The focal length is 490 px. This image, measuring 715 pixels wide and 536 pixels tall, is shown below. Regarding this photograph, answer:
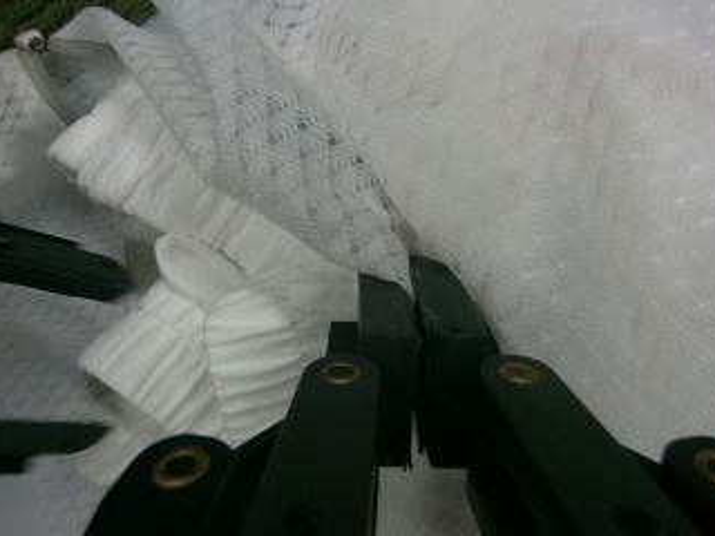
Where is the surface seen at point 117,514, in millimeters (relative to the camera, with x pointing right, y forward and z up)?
(-25, 51, -26)

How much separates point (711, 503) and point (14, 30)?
28.0 centimetres

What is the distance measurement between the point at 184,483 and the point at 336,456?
17 millimetres

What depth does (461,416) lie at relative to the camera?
0.079 meters

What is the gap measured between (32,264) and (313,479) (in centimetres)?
13.5

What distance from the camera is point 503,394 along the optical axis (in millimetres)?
67

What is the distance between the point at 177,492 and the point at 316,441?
1.6cm

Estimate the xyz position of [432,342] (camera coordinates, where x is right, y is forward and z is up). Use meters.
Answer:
(0.012, 0.080, -0.012)

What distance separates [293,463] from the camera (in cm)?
5.4

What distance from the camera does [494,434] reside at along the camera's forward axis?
0.067 meters

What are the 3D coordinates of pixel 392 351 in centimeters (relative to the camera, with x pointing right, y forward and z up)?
(0.6, 8.0, -1.4)

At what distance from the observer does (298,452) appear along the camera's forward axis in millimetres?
56

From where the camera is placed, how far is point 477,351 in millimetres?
78

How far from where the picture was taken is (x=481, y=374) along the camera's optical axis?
0.237ft

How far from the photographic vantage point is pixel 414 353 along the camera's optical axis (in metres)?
0.080

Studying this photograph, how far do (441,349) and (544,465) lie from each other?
27 mm

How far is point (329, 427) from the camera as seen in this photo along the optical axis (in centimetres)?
6.0
